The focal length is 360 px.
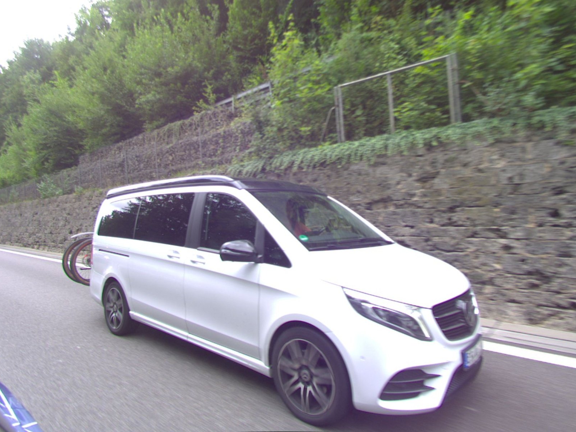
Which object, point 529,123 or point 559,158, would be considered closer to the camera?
point 559,158

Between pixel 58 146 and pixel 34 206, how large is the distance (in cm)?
567

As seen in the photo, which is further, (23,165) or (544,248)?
(23,165)

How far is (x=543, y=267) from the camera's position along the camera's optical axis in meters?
4.75

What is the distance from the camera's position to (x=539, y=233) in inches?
192

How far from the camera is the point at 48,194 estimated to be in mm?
21137

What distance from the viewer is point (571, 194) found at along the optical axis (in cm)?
473

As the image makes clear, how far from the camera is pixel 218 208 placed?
19.3ft

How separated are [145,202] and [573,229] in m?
5.48

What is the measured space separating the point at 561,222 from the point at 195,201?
15.6 ft

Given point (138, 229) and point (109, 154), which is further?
point (109, 154)

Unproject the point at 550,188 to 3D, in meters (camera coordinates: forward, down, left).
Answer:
(4.92, -0.37, -3.57)

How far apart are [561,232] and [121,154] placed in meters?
17.9

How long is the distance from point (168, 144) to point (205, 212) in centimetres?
1050

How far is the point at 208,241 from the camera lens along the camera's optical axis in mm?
3846

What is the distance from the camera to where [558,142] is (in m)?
5.03

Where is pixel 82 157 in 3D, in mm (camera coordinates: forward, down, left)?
(21301, -3417, 12258)

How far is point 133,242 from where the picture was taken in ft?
14.9

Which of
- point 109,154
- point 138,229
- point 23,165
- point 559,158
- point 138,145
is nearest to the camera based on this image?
point 138,229

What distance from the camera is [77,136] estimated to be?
23.9 m

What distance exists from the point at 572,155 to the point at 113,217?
20.4ft

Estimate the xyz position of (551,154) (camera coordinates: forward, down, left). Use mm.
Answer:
(4986, -824, -3632)

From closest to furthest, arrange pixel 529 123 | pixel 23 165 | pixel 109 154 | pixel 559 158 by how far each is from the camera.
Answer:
pixel 559 158, pixel 529 123, pixel 109 154, pixel 23 165
